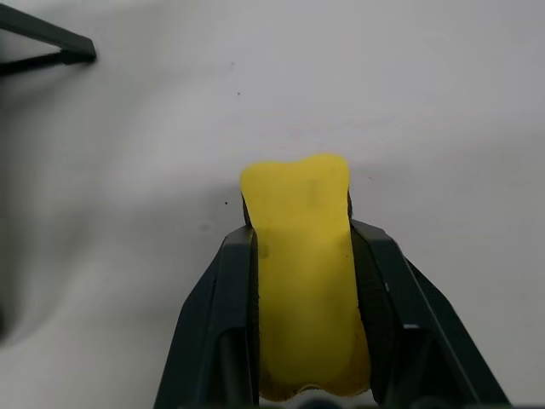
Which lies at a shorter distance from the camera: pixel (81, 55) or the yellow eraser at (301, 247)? The yellow eraser at (301, 247)
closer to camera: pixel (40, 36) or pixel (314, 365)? Pixel (314, 365)
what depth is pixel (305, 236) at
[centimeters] Around 9.1 cm
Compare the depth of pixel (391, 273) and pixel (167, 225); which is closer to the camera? Pixel (391, 273)
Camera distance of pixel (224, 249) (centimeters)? Around 7.9 cm
